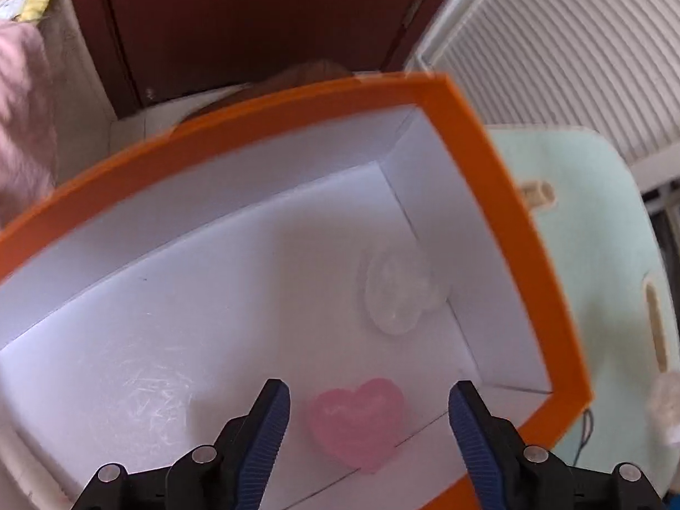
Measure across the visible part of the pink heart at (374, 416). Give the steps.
Physical span ~ 4.2 cm
Opposite edges: (320, 448), (406, 398)
Span in pixels = sqrt((406 - 320)**2 + (448 - 398)**2) = 99 px
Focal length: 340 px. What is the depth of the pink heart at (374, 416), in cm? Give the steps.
Depth = focal length * physical span / span in pixels = 340 * 4.2 / 99 = 14.4 cm
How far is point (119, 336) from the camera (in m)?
0.111
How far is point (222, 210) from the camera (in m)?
0.121
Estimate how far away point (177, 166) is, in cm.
7.8
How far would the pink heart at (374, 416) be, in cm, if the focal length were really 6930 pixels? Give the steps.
Depth = focal length * physical span / span in pixels = 6930 * 4.2 / 99 = 294.0 cm
